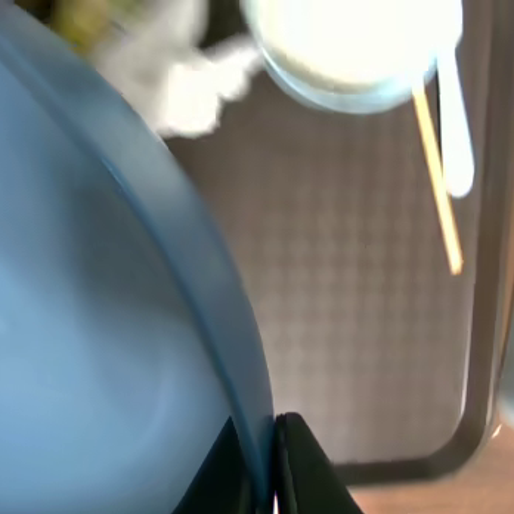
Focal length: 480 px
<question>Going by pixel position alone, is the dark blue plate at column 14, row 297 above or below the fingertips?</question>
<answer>above</answer>
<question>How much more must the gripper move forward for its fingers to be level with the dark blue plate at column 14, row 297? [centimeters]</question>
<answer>about 3.6 cm</answer>
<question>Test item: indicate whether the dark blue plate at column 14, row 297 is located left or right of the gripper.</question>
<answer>left</answer>
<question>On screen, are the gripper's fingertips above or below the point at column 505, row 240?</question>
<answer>below</answer>
